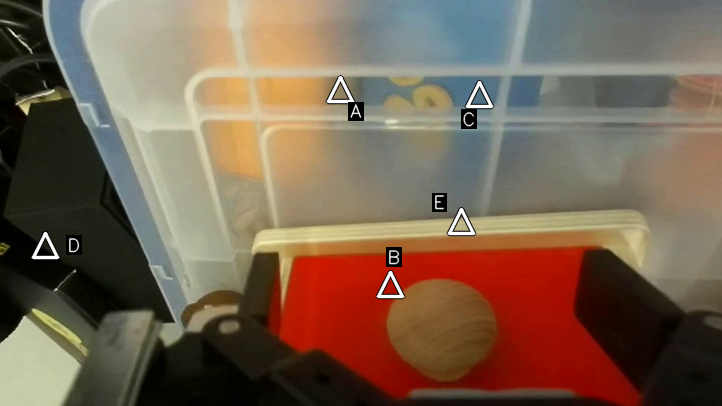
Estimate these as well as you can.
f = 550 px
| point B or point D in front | Point B. |
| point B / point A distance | 75 mm. |
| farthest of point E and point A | Point E. |
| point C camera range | 181 mm. |
